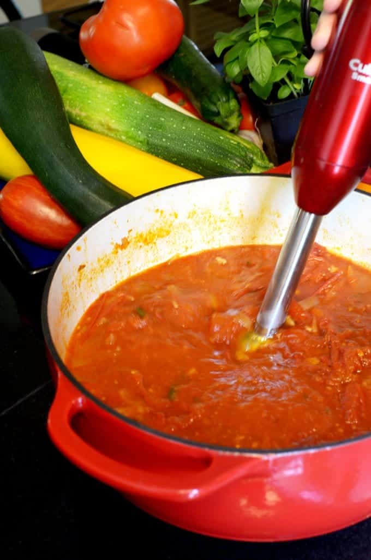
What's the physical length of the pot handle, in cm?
About 14.6 cm
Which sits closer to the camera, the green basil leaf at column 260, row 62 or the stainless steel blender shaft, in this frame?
The stainless steel blender shaft
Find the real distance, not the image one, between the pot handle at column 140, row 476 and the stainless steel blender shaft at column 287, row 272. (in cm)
About 21.0 cm
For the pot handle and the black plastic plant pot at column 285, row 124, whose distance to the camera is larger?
The black plastic plant pot
